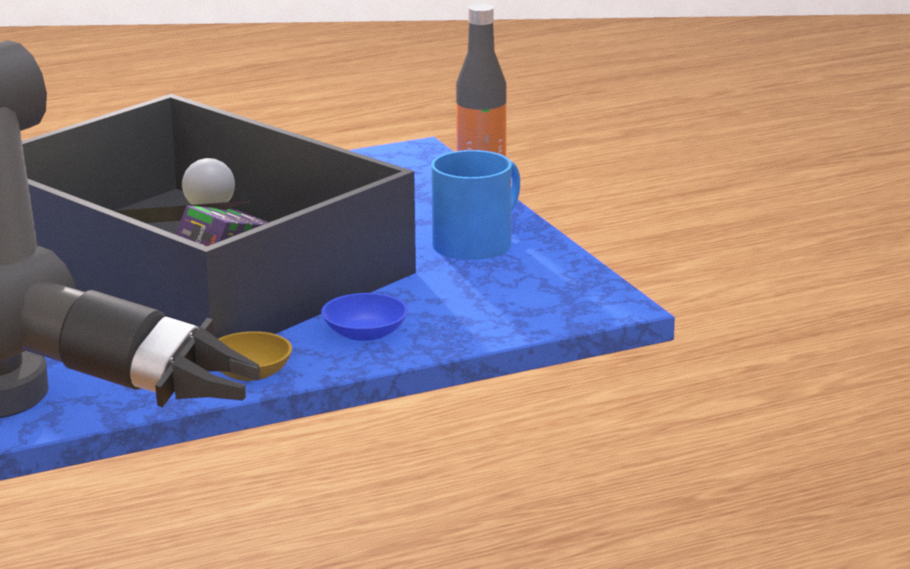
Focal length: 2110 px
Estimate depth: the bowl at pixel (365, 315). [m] 2.21
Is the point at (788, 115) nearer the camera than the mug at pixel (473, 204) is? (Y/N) N
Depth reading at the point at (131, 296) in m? 2.19
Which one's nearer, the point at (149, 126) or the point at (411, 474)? point at (149, 126)
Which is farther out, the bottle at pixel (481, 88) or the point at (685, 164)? point at (685, 164)
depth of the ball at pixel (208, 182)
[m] 2.27
